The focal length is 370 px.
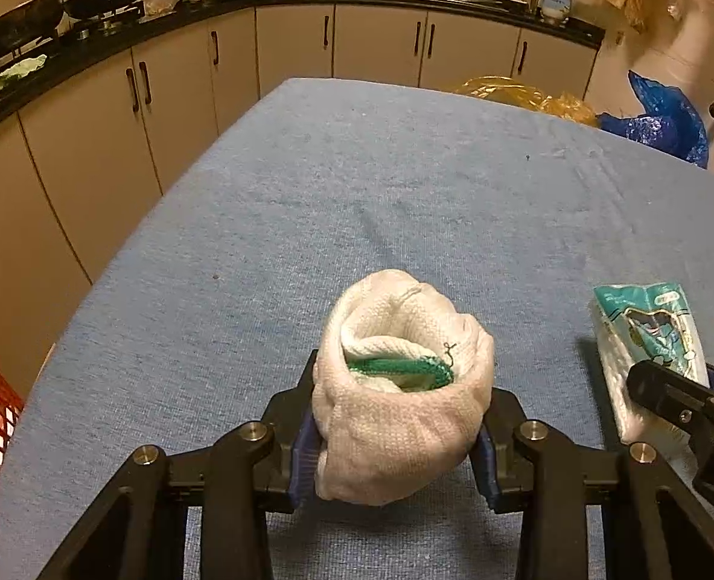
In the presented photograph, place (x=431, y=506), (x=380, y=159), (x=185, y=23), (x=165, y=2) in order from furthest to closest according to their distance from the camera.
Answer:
(x=165, y=2) > (x=185, y=23) > (x=380, y=159) > (x=431, y=506)

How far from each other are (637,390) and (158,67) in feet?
3.928

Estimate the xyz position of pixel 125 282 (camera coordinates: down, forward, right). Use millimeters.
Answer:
(-2, 186, -136)

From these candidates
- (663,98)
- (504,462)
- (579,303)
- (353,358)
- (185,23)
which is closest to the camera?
(504,462)

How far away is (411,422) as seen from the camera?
0.238ft

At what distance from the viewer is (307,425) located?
0.084 metres

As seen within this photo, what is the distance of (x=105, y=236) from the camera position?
32.40 inches

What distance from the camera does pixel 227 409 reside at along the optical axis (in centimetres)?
14.4

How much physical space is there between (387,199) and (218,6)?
127.8cm

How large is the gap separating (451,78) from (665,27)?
0.862 meters

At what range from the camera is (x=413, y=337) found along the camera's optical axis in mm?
95

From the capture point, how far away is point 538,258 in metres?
0.213

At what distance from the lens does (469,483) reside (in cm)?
12.6

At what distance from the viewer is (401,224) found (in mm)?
228

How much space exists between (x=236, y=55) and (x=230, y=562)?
156.0cm

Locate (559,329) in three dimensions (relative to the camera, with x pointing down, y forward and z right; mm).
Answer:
(23, 176, 107)

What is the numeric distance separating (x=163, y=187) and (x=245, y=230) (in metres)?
1.028

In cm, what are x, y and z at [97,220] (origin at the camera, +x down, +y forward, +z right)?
(-16.3, 77.8, -68.1)

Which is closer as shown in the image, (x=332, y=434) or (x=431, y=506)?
(x=332, y=434)

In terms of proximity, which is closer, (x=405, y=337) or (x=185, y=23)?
(x=405, y=337)

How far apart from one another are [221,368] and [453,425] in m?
0.115

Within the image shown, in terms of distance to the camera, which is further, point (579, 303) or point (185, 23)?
point (185, 23)

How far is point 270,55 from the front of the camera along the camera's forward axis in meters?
1.322
